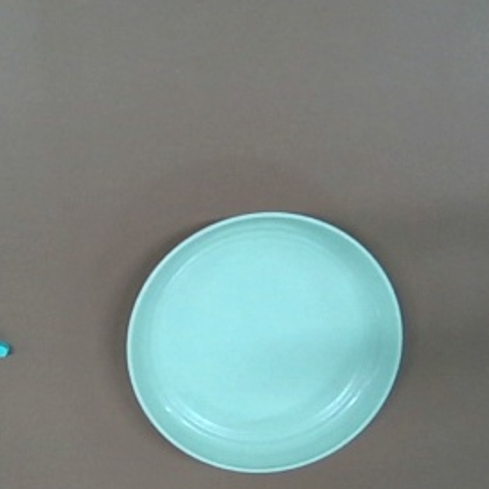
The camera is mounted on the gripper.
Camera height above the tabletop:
49.0 centimetres
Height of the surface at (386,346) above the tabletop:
1.8 centimetres
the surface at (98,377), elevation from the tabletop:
0.0 centimetres
